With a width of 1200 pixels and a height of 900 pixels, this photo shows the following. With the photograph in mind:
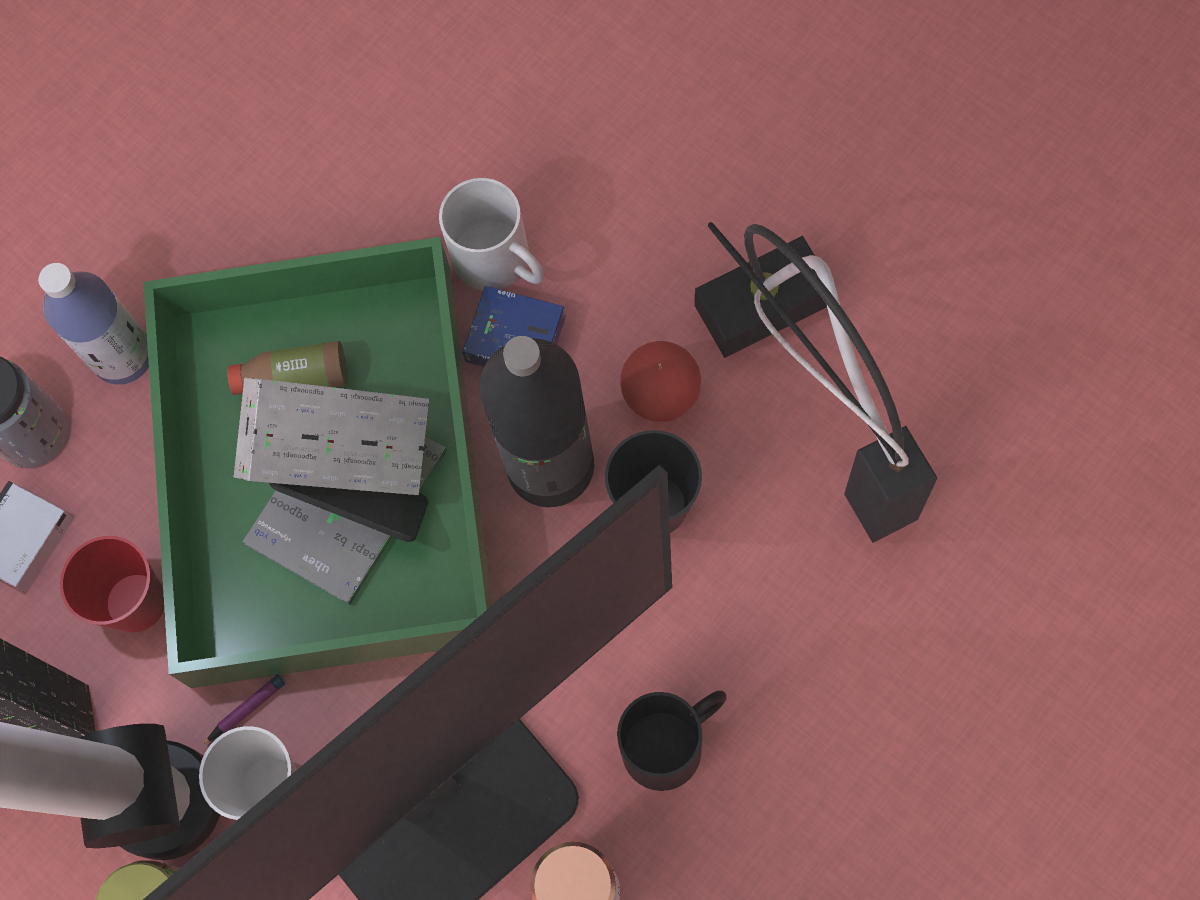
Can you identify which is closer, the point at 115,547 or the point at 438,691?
the point at 438,691

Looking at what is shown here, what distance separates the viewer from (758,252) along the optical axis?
1777 millimetres

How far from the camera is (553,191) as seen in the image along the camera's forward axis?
1.81 metres

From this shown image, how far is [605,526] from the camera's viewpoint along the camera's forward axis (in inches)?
47.47

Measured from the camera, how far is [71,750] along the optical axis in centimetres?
137.4

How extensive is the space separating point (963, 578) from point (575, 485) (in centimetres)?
38.5

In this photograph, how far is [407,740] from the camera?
50.37 inches

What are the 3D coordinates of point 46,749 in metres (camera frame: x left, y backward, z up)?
(0.429, -1.333, -0.232)

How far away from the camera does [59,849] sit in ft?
5.33

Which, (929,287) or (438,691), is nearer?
(438,691)

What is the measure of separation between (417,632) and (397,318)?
354 millimetres

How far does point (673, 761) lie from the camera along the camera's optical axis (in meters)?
1.62

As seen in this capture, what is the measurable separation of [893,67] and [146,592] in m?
0.94

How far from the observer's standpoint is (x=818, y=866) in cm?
158.5

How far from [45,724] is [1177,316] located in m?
1.16

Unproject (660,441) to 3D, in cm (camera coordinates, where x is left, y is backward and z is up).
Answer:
(-5.7, -163.2, 0.8)

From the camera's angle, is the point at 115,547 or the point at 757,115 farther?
the point at 757,115
